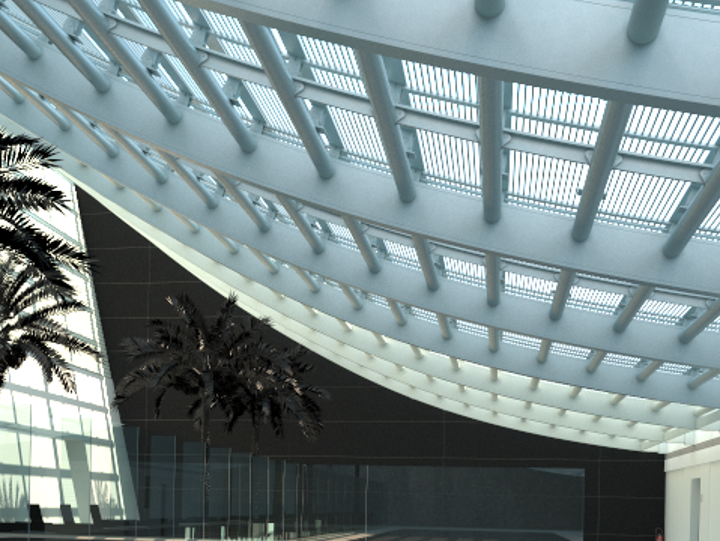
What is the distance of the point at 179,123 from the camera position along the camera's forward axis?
15536 millimetres

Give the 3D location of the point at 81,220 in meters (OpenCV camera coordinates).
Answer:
(-10.12, -1.87, 48.00)

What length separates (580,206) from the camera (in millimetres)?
13400

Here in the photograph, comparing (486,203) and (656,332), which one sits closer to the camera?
(486,203)

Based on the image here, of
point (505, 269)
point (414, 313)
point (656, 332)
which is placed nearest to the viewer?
point (505, 269)

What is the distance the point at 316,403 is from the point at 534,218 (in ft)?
98.1

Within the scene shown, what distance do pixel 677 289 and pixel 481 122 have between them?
4414mm

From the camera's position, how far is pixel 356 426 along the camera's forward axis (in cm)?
4565

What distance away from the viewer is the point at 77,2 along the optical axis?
11901 millimetres

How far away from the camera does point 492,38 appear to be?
890cm

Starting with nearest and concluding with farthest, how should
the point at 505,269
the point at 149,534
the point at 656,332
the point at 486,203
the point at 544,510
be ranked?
the point at 486,203
the point at 505,269
the point at 656,332
the point at 149,534
the point at 544,510

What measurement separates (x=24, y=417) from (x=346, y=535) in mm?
27136

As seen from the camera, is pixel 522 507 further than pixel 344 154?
Yes

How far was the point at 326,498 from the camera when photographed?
44018 mm

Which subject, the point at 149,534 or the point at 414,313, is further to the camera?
the point at 414,313

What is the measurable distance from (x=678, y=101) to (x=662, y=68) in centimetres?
23

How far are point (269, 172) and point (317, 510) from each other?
30071 mm

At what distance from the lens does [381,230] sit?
18303mm

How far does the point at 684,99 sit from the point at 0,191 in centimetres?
1030

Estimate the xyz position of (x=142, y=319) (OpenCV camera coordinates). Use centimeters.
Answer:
(-781, 170, 4711)

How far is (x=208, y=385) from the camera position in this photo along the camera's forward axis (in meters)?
32.9

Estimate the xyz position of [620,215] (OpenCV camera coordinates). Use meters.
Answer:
(2.77, -0.54, 14.91)

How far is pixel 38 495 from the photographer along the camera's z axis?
18.2m
